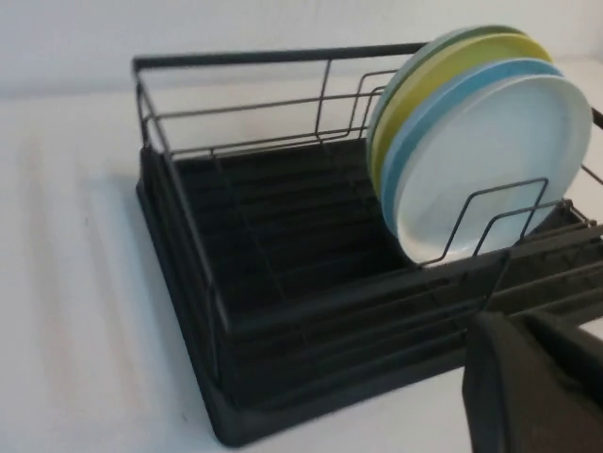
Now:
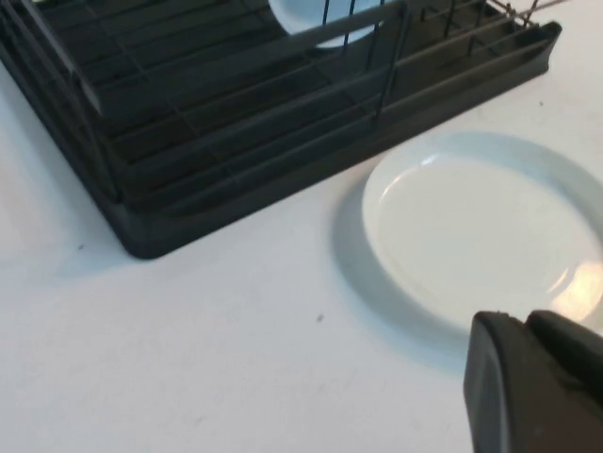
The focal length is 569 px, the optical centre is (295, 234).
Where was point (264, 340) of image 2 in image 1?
out of view
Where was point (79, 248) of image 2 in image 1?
[174, 423]
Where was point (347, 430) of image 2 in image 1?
out of view
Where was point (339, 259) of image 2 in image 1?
out of view
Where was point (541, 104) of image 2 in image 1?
out of view
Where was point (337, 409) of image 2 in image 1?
out of view
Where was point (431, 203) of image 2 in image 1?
hidden
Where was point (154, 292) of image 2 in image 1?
out of view
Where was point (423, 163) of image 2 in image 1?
hidden
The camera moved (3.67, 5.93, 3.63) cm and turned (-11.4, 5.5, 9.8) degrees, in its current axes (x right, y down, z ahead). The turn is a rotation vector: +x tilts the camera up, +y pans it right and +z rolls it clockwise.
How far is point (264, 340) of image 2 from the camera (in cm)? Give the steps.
In image 1: out of view, so can't triangulate
Estimated depth: about 35.0 cm
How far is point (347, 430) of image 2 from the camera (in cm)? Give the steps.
In image 1: out of view, so can't triangulate
Estimated depth: about 31.4 cm
